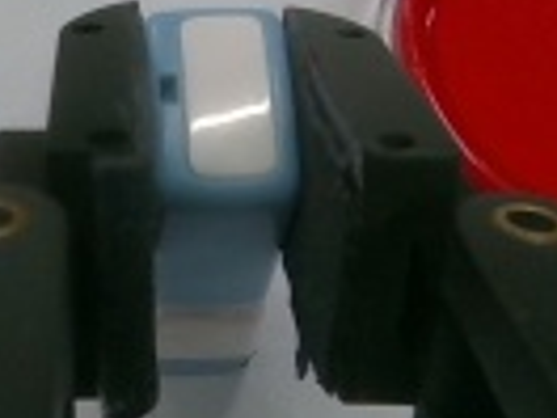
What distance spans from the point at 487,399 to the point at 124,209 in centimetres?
3.6

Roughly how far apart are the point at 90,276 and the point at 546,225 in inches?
1.63

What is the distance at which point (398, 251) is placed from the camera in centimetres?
8.8

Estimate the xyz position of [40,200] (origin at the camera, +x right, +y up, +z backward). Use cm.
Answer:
(-2.1, 0.1, -8.0)

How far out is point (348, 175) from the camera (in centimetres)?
8.7

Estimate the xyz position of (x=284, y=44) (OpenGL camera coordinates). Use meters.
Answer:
(0.000, 0.020, -0.110)

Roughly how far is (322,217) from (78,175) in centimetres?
2.5

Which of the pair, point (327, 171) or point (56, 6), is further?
point (56, 6)

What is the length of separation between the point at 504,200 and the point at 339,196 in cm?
1.5

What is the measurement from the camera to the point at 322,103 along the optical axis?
9.5cm

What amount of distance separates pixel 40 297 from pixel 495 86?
0.100m

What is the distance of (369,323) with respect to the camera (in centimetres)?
9.1

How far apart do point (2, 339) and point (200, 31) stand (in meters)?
0.055

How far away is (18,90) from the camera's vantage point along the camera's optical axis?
0.151m

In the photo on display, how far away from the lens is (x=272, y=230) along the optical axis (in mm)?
104

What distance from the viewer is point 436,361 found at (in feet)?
0.288

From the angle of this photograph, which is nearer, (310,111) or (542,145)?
(310,111)

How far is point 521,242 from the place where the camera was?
0.262ft

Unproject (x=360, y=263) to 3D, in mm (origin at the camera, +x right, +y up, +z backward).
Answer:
(7, -5, -88)

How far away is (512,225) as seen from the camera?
3.25 inches
